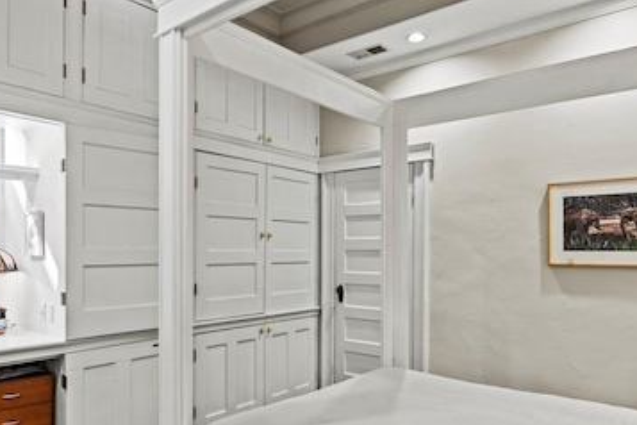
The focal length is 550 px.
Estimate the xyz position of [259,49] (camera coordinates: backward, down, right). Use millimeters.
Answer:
(-2091, -615, -228)

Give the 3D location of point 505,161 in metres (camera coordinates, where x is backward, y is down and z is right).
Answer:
(-3.52, -0.31, 1.17)

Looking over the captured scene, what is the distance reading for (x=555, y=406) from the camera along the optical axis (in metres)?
2.27

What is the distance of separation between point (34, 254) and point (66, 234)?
0.33m

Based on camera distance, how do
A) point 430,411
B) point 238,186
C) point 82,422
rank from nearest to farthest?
point 430,411, point 82,422, point 238,186

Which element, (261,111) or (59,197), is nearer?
(59,197)

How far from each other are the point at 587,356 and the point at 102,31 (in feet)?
11.0

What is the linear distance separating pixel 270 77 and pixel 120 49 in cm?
151

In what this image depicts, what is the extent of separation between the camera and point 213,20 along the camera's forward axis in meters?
1.79

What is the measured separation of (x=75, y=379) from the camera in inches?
115

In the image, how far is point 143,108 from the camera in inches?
131

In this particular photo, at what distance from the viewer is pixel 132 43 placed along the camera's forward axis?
329 centimetres

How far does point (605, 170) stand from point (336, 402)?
2.09 meters

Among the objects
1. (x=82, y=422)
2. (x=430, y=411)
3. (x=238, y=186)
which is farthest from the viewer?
(x=238, y=186)

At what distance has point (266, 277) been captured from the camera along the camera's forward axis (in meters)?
4.00

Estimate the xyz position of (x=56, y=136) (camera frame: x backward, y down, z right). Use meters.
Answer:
(-3.01, -0.42, -1.48)

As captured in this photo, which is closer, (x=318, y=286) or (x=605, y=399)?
(x=605, y=399)

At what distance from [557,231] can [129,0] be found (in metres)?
2.89

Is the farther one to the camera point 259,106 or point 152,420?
point 259,106

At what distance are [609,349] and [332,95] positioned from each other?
2.10 metres

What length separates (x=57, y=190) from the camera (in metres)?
2.98

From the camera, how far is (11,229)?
332 centimetres

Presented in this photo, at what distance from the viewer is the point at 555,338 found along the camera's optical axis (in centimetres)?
328
